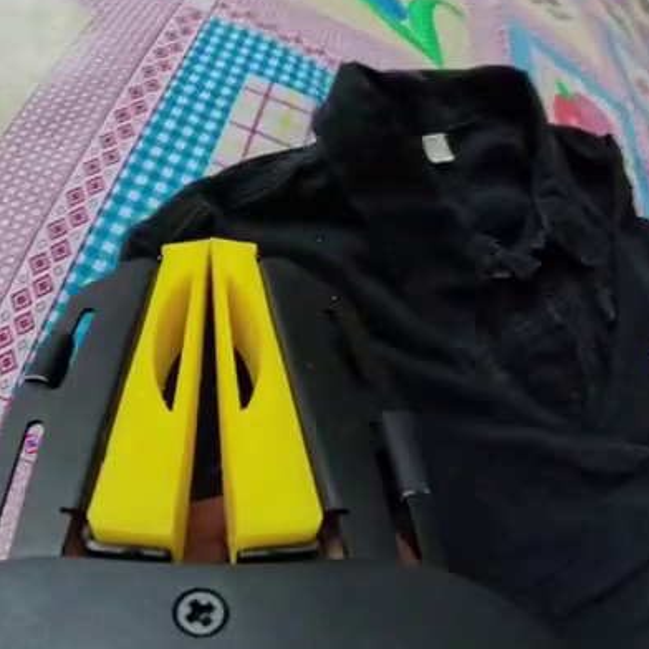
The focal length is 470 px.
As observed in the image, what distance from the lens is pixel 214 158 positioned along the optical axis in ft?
0.89

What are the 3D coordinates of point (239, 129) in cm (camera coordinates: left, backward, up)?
(5.3, -28.4, 12.7)

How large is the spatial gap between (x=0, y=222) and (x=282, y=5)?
0.30 meters

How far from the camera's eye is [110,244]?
225 millimetres

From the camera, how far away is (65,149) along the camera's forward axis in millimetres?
225

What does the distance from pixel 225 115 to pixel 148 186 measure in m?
0.08

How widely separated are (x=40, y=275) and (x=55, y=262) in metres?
0.01

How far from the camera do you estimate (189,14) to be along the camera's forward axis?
29.1cm

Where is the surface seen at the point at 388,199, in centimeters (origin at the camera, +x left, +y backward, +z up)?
(-3.8, -26.0, 6.9)

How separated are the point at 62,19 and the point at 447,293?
320 mm

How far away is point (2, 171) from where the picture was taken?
8.03 inches

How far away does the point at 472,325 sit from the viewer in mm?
311

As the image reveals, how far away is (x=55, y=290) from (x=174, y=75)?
16.9 centimetres

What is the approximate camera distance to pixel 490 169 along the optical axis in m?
0.36

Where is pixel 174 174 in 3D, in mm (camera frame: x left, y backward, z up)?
(87, -254, 88)

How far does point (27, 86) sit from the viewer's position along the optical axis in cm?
21.8

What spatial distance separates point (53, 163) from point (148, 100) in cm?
7.7

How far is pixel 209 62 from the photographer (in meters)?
0.29
